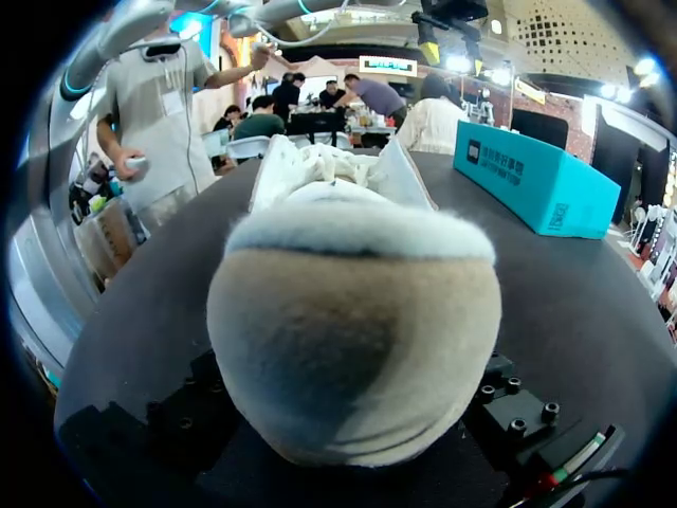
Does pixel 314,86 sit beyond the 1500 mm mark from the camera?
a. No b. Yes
b
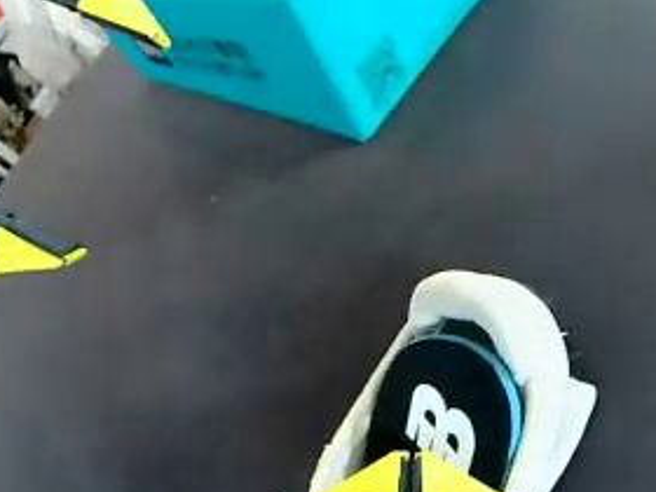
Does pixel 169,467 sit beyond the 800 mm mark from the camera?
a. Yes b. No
b
